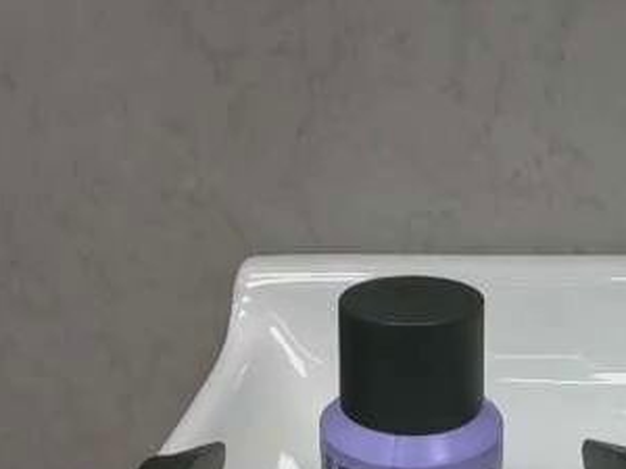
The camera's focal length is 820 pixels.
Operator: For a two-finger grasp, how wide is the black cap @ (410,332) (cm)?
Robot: 3.2
